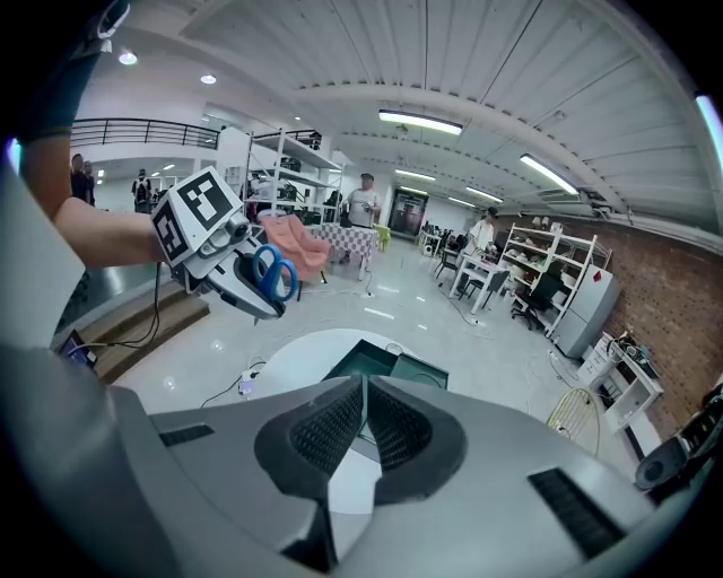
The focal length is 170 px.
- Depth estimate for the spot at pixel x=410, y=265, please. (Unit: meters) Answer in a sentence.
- Relative to the camera, the spot at pixel x=410, y=265 sits at a depth of 4.48 meters.
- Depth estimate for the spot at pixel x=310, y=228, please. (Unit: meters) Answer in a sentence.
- Relative to the camera, the spot at pixel x=310, y=228 sits at a depth of 3.13 meters.
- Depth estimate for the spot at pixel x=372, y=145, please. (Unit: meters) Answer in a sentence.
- Relative to the camera, the spot at pixel x=372, y=145 sits at a depth of 3.89 meters.
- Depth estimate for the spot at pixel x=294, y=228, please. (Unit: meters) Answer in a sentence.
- Relative to the camera, the spot at pixel x=294, y=228 sits at a depth of 2.31 meters.
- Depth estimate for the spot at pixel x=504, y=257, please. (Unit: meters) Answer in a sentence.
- Relative to the camera, the spot at pixel x=504, y=257 sits at a depth of 4.88 meters.
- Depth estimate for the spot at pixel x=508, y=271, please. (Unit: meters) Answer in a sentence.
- Relative to the camera, the spot at pixel x=508, y=271 sits at a depth of 2.44 meters.
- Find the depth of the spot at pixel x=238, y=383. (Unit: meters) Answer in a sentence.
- The camera's distance to the spot at pixel x=238, y=383 comes out to 0.94 meters.
